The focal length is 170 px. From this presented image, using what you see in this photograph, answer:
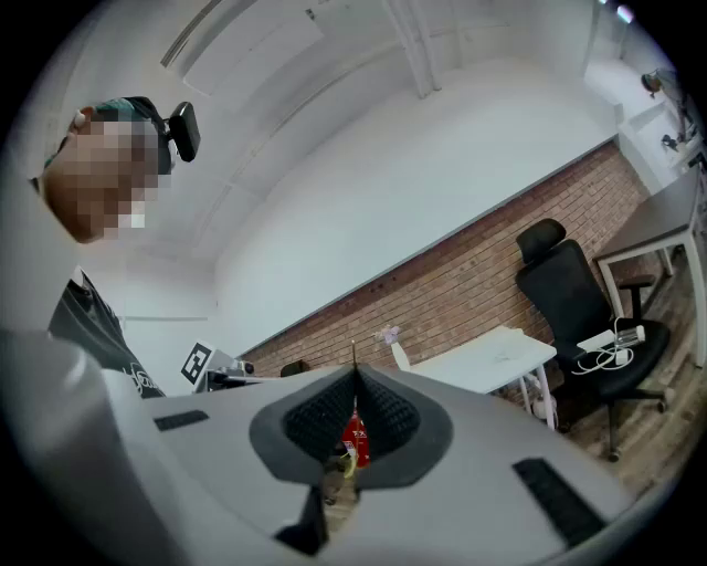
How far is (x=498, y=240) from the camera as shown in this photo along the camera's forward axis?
36.60 inches

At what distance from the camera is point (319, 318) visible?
1.525m

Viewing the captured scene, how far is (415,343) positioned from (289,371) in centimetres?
122.5

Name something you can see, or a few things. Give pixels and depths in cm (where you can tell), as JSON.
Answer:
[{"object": "red box", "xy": [354, 435]}, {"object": "brick wall", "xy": [486, 278], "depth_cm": 95.6}, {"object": "black office chair", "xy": [563, 293]}, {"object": "vase", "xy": [398, 357], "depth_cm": 104.6}, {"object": "spoon", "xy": [351, 357]}, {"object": "white table", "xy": [486, 359], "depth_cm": 63.1}]

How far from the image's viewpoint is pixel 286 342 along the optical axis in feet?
5.598

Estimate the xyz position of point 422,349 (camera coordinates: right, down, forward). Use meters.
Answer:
(0.477, 0.474, 1.103)

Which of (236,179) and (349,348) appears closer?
(349,348)

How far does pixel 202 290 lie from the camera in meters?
2.256

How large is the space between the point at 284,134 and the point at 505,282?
242.8 cm

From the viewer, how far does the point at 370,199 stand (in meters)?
1.241

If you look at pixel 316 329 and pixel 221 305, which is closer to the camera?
pixel 316 329

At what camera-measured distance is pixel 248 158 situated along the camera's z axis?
1.418 metres

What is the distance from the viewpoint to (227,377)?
163 millimetres

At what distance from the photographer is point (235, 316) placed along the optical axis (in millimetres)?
1999

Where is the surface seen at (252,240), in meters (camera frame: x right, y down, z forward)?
(-1.366, -0.571, 1.967)

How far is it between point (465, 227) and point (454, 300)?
20.89 inches

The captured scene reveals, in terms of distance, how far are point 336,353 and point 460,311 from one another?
3.471 feet
